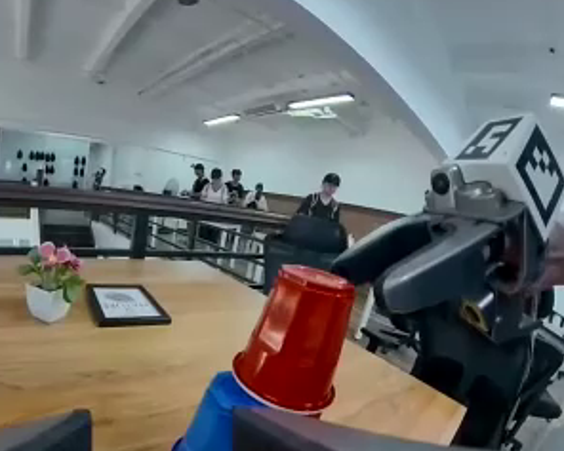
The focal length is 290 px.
**How far does the camera sit from pixel (27, 69)? Report lengths in mm.**
Roughly 3510 mm from the viewpoint.

**Please determine whether pixel (0, 235) is closer to the camera than pixel (202, 343). Answer yes or no.**
No.

**Give me the range from the camera to pixel (265, 440). Report lengths in mm.**
Around 69 mm.

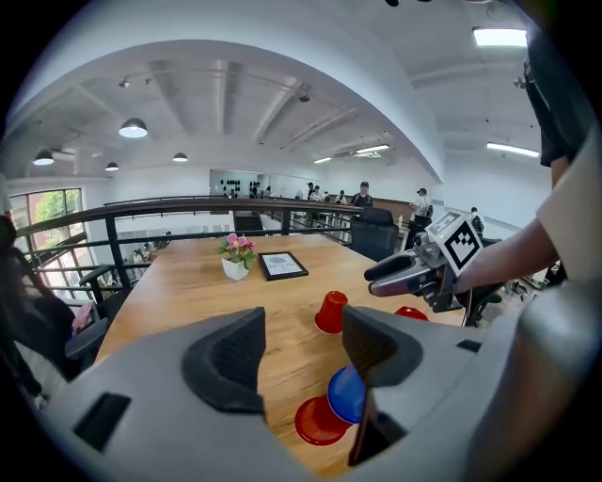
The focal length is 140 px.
**How far does the camera sit from pixel (404, 201)? Report lengths in mm.**
Roughly 3692 mm from the viewpoint.

**Please determine whether pixel (268, 159) is closer to the camera than pixel (364, 231). Answer yes or no.**
No.

**Give me the range from the camera to pixel (248, 268). Report lengths in mm.**
Around 387 mm.

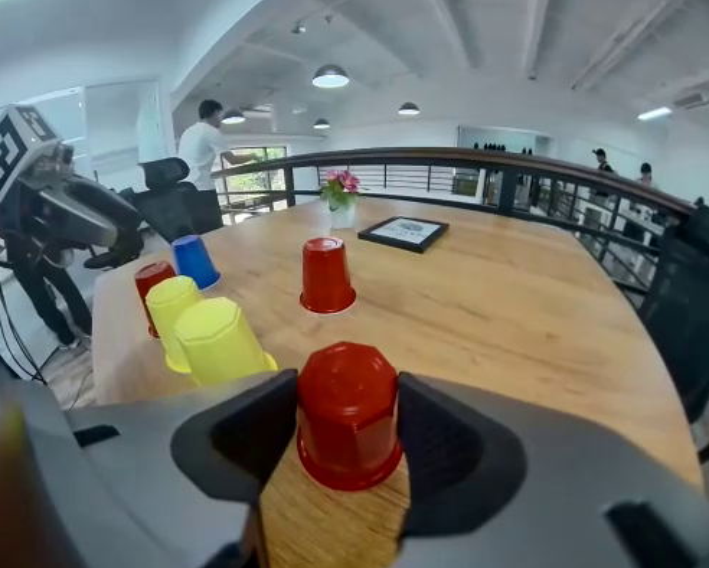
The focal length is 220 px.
**How far does the camera sit from pixel (275, 244)? Report lengths in mm.**
Roughly 463 mm from the viewpoint.

**Please determine whether pixel (251, 258) is closer to the camera than pixel (180, 127). Answer yes or no.**
Yes.

**Give me the range from the camera to pixel (476, 296). Report lengths in mm.**
Around 283 mm.

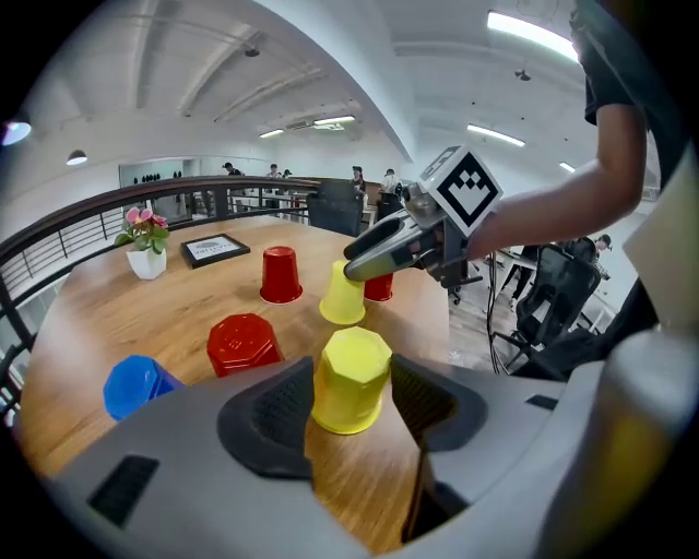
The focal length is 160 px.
**How far does the camera sit from pixel (238, 141)? Report lengths in mm.**
Roughly 3591 mm from the viewpoint.

**Please determine whether pixel (221, 147) is closer to the camera than pixel (486, 365). Answer yes or no.**
No.

**Give me the range from the camera to pixel (498, 300). Report lengths in mm.**
Around 2034 mm.

